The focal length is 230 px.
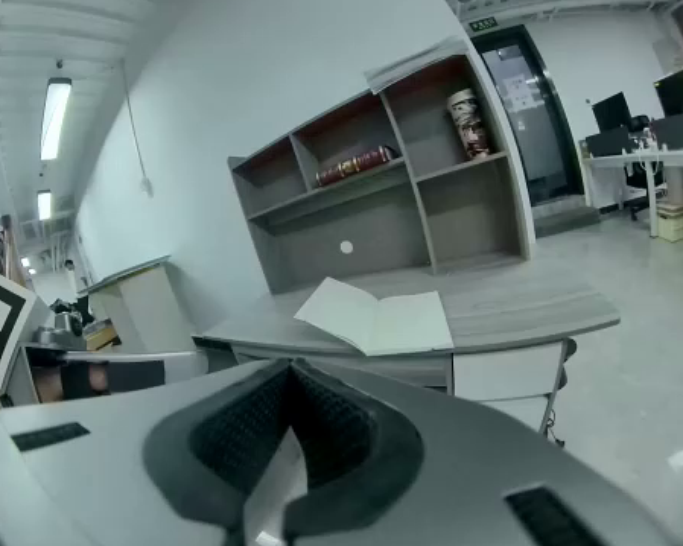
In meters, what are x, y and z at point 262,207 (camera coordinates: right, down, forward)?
(-0.328, -0.274, 0.893)

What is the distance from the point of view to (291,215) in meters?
0.868

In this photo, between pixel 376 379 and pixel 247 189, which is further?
pixel 247 189

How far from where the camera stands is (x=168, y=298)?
1177 millimetres

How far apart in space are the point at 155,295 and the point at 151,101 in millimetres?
1319

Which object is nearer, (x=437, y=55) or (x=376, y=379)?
(x=376, y=379)

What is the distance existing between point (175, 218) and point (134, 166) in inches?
27.57

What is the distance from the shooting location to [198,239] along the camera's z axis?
1.162 m

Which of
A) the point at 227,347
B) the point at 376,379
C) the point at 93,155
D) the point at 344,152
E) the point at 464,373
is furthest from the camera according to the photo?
the point at 93,155

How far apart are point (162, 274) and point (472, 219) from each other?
5.155 ft

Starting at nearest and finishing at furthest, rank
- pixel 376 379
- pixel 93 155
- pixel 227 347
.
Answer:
pixel 376 379, pixel 227 347, pixel 93 155

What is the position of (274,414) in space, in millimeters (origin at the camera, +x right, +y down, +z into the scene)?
(-28, 65, 94)

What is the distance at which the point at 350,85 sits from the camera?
0.639 meters

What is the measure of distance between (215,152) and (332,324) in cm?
102.9

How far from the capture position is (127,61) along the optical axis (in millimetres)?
870

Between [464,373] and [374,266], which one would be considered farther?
[374,266]

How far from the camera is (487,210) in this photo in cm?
65.0

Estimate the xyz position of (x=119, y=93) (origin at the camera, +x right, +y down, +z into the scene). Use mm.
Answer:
(-1812, -1503, 1009)

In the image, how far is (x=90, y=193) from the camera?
1757mm

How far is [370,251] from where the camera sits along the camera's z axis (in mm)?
834

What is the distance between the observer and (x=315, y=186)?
0.716 meters

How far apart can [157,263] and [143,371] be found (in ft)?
4.543

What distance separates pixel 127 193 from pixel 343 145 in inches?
76.25
